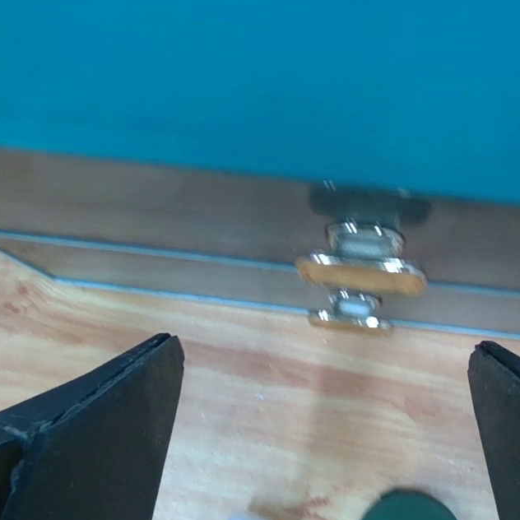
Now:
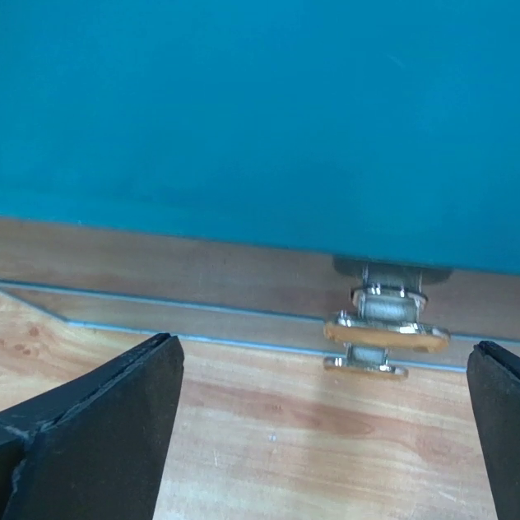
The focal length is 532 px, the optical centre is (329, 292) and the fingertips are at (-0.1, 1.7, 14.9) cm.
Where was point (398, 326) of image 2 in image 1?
[373, 262]
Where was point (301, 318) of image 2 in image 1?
[282, 265]
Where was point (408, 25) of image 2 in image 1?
out of view
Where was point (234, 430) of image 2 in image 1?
[221, 388]
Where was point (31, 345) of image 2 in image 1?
[20, 303]
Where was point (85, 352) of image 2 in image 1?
[72, 310]
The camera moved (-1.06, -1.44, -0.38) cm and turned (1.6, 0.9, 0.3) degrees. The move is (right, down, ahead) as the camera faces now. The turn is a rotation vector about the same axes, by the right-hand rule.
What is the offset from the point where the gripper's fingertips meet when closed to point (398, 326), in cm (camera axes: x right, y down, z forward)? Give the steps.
Same point in image 1: (373, 262)
Lens distortion: small
Without the rotation = (373, 262) rotated by (-1.6, -0.9, -0.3) degrees = (364, 277)
Disparity in y = 277 - 326 = -49 px
Pixels from centre = 277 - 292 = -15 px
Depth = (focal length · move down - pixels from centre · move ahead) / disparity = (532 · (-1.44) - (-15) · (-0.38)) / (-49) = (-766.08 - 5.7) / (-49) = -771.78 / (-49) = 15.8 cm
Right of the camera = (x - centre x) · depth / focal length = (398 - 329) · 15.8 / 532 = 2.0 cm
Down from the camera = (y - centre y) · depth / focal length = (326 - 292) · 15.8 / 532 = 1.0 cm
From the fingertips = (right, down, depth) - fingertips = (2.0, 1.0, 15.8) - (-0.1, 1.7, 14.9) = (2.1, -0.7, 0.9) cm
Between the fingers? maybe
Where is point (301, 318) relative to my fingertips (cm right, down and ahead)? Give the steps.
Same point in image 1: (282, 265)
Lens distortion: small
Without the rotation = (282, 265) rotated by (-1.6, -0.9, -0.3) degrees = (274, 280)
Disparity in y = 280 - 318 = -38 px
Pixels from centre = 280 - 292 = -12 px
Depth = (focal length · move down - pixels from centre · move ahead) / disparity = (532 · (-1.44) - (-12) · (-0.38)) / (-38) = (-766.08 - 4.56) / (-38) = -770.64 / (-38) = 20.3 cm
Right of the camera = (x - centre x) · depth / focal length = (301 - 329) · 20.3 / 532 = -1.1 cm
Down from the camera = (y - centre y) · depth / focal length = (318 - 292) · 20.3 / 532 = 1.0 cm
From the fingertips = (right, down, depth) - fingertips = (-1.1, 1.0, 20.3) - (-0.1, 1.7, 14.9) = (-1.0, -0.7, 5.4) cm
Between the fingers? no
